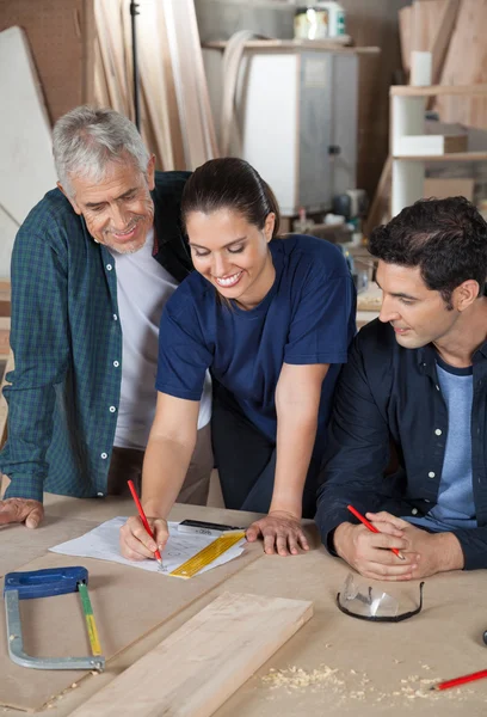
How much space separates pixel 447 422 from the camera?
1957mm

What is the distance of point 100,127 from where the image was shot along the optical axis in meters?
2.07

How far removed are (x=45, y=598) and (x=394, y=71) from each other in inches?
269

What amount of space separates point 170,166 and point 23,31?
206 centimetres

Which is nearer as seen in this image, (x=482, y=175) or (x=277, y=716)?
(x=277, y=716)

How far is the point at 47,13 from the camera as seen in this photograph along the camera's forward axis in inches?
128

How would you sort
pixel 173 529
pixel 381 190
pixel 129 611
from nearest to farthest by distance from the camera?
pixel 129 611
pixel 173 529
pixel 381 190

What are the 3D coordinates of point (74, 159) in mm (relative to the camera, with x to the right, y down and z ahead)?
(-358, -421, 2057)

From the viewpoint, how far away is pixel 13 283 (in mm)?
2176

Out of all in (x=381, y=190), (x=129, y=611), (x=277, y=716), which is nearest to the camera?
(x=277, y=716)

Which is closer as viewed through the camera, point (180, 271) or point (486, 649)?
point (486, 649)

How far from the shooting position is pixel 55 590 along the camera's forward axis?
1.71 metres

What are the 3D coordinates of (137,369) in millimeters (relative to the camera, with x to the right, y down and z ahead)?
(-267, 29, 2449)

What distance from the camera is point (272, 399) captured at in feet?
7.32

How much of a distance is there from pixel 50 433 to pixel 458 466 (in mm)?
928

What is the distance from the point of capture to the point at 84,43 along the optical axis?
3191mm

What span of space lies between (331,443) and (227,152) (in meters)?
4.22

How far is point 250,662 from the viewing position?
1.41 metres

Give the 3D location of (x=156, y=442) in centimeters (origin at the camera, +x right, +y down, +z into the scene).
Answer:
(-19, 18, 208)

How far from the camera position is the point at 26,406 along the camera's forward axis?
218 cm

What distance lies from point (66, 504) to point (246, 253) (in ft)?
2.55

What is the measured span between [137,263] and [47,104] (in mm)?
1280

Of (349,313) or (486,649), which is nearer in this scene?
(486,649)
